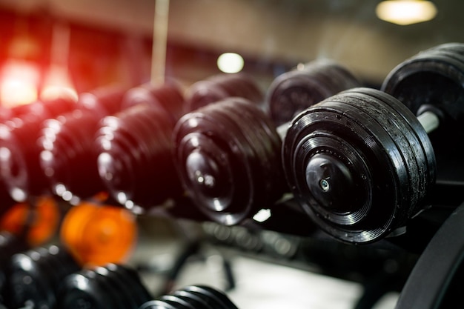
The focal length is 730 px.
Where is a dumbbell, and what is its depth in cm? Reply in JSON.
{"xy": [237, 151], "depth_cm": 103.9}
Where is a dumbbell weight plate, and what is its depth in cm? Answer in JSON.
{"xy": [359, 164], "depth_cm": 93.6}
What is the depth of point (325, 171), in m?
0.96
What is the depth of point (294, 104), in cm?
117.2
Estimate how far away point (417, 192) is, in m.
0.93
